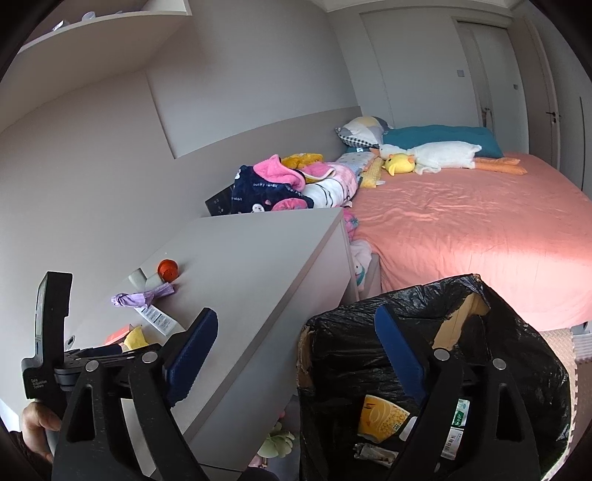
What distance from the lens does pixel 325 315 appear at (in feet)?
1.129

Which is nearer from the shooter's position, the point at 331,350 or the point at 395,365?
the point at 395,365

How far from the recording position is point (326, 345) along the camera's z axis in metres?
0.360

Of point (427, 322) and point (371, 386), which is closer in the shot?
point (427, 322)

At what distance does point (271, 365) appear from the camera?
268 millimetres

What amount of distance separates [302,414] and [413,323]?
237mm

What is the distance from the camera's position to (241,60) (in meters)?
0.766

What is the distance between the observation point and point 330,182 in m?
0.910

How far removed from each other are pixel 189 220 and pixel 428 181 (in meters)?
1.208

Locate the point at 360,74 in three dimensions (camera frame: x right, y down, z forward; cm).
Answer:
(77.3, -212.0, 207.0)

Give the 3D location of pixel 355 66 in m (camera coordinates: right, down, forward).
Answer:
(0.710, -2.217, 2.019)

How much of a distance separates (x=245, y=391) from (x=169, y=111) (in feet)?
2.552

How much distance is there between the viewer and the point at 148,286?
0.364m

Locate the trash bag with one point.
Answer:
(481, 355)

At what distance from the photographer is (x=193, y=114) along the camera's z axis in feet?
2.080

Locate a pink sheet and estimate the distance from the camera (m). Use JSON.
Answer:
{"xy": [462, 229], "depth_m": 0.696}

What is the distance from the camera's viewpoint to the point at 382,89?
209.4 centimetres

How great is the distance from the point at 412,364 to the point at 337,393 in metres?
0.372
